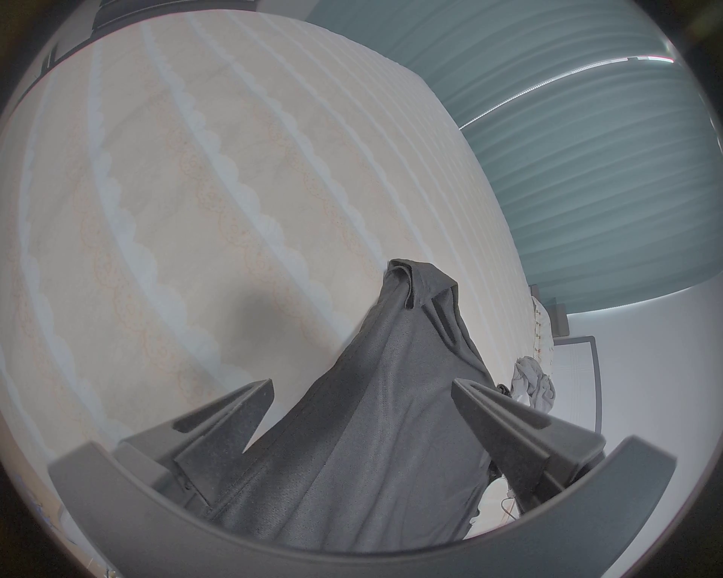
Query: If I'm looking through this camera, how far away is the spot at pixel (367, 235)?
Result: About 7.0 in
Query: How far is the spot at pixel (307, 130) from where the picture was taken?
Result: About 6.1 in
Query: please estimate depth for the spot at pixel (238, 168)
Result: About 4.4 in
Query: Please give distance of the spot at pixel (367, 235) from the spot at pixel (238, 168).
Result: About 4.7 in
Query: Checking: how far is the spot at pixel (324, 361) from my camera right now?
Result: About 5.1 in
